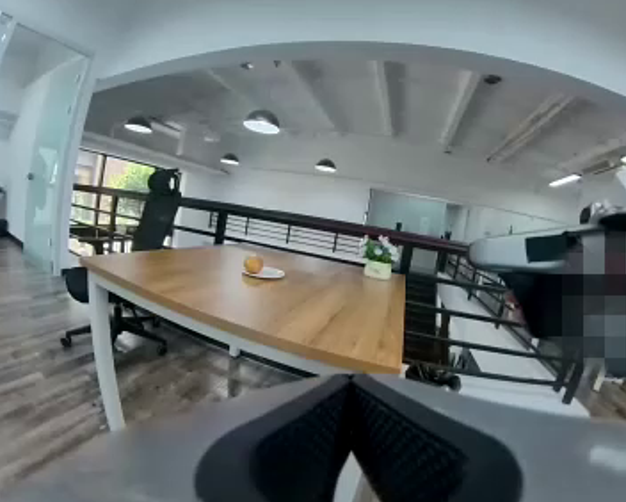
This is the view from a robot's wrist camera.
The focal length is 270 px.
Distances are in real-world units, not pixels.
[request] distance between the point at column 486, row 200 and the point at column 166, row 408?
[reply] Best guess: 6.03 m.
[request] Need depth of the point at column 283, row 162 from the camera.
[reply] Estimated at 6.16 m.
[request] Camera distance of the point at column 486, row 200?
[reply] Around 4.89 m.
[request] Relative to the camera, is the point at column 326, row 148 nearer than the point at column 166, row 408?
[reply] No.
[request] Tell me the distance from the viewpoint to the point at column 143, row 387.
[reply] The camera is 1.21 m from the point at column 143, row 387.
